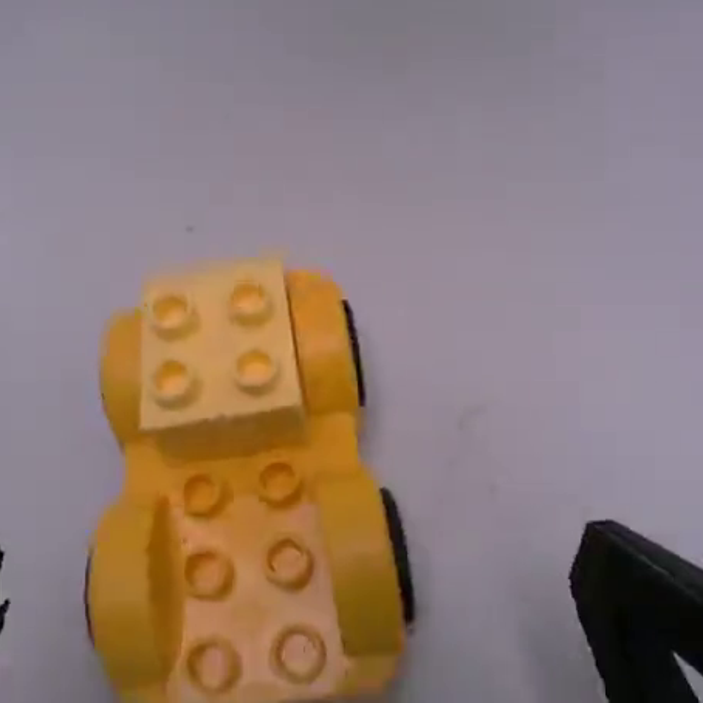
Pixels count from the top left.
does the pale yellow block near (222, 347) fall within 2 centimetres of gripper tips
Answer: no
